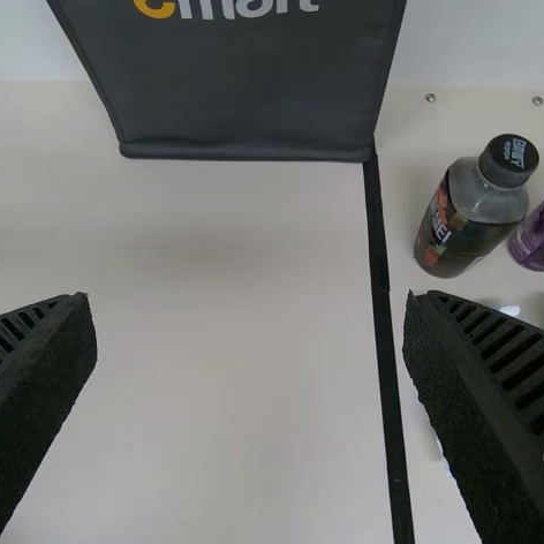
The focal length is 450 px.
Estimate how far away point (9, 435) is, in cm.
7.5
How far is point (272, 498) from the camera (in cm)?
39.2
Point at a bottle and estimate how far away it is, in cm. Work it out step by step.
Position in the image: (480, 204)
Edges: (440, 186), (515, 226)
Size in pixels = √((515 − 440)² + (226 − 186)²) = 85 px
Physical size ≈ 7.1 cm
Depth = focal length × physical size / size in pixels = 450 × 7.1 / 85 = 37.6 cm
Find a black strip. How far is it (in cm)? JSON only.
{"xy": [402, 524], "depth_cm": 38.6}
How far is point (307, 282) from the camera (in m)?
0.479
